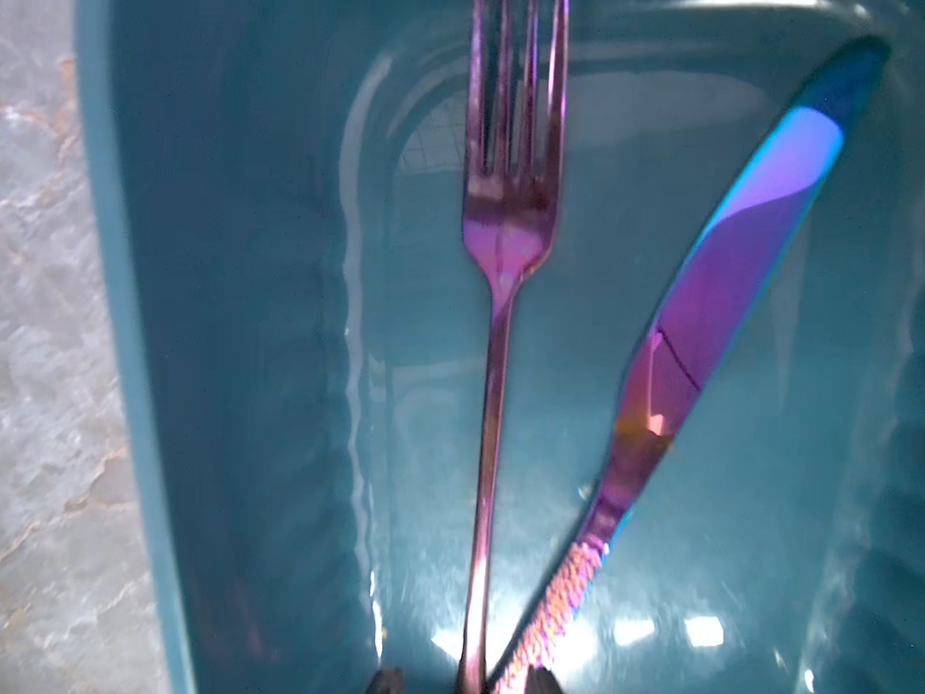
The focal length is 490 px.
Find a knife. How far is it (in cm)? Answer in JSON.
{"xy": [759, 214], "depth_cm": 11.3}
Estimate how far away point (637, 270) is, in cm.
12.2
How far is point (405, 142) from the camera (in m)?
0.120
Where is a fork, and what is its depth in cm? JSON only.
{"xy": [509, 193], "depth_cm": 11.8}
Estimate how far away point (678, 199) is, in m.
0.117
